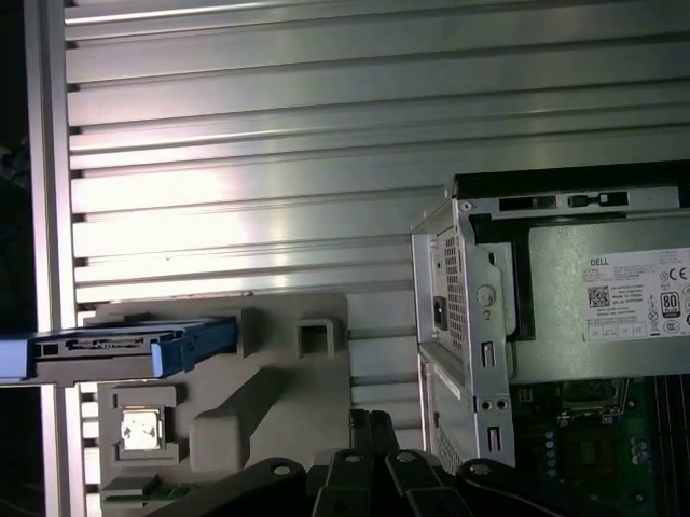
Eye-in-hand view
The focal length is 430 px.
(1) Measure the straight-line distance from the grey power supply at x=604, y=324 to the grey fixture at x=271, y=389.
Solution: 24.1 cm
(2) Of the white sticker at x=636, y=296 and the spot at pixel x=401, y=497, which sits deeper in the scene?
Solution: the white sticker at x=636, y=296
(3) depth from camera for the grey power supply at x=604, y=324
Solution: 20.5 cm
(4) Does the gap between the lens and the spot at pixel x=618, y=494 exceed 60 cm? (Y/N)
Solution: N
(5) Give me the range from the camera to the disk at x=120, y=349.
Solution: 21.6 cm
